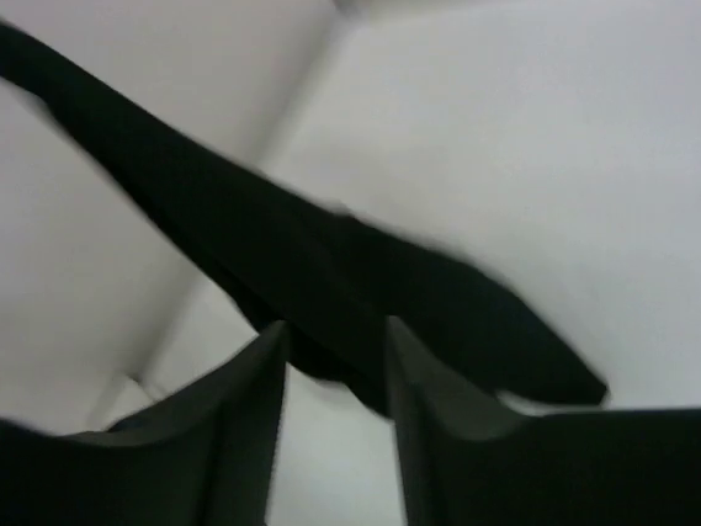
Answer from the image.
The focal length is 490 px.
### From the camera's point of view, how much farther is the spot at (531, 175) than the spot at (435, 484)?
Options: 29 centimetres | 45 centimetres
45 centimetres

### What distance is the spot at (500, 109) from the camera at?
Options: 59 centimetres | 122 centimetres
59 centimetres

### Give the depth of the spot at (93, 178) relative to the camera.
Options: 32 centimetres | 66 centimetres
66 centimetres

